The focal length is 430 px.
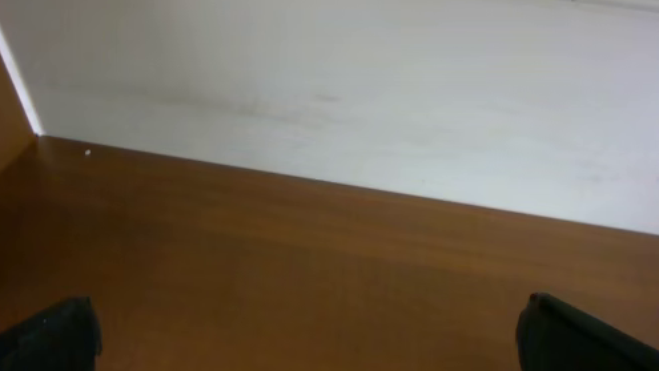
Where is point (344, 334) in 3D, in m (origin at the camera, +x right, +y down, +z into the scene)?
(0.018, 0.191, 0.566)

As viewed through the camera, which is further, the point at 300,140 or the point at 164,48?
the point at 300,140

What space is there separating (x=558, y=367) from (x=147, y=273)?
0.598 metres

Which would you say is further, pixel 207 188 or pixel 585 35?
pixel 207 188

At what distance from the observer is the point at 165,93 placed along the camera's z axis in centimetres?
69.1

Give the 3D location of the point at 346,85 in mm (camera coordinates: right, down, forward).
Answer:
(25, -150, 644)

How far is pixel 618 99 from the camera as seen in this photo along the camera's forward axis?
0.608 metres

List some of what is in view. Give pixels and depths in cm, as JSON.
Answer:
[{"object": "white wall", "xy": [396, 99], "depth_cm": 64.9}]

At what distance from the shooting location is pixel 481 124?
662 mm

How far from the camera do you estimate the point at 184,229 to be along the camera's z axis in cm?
65.9

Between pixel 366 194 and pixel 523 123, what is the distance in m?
0.274

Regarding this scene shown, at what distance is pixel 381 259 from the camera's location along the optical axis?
66.1 cm

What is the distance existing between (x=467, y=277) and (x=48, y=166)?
0.711 meters

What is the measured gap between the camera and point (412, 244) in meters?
0.690

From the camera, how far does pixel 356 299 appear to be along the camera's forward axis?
0.606m

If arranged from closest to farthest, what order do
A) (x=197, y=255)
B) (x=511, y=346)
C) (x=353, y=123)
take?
(x=511, y=346) → (x=197, y=255) → (x=353, y=123)

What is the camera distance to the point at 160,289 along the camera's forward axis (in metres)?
0.581

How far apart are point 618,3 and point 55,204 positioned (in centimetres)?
83.8
